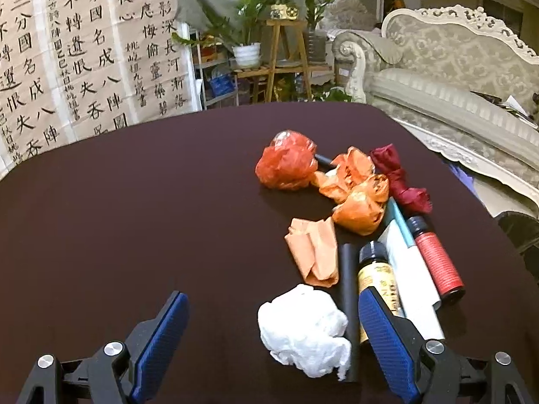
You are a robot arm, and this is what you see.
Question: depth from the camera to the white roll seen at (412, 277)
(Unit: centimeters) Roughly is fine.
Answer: Approx. 15cm

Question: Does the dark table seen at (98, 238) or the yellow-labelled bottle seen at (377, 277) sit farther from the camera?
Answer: The dark table

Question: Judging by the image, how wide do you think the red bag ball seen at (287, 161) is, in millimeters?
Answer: Approx. 48mm

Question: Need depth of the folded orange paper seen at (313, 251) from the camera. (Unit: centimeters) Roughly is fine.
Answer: Approx. 17cm

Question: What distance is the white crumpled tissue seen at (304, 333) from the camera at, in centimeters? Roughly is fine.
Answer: Approx. 11cm

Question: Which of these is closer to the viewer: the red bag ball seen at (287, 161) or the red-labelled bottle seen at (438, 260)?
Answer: The red-labelled bottle

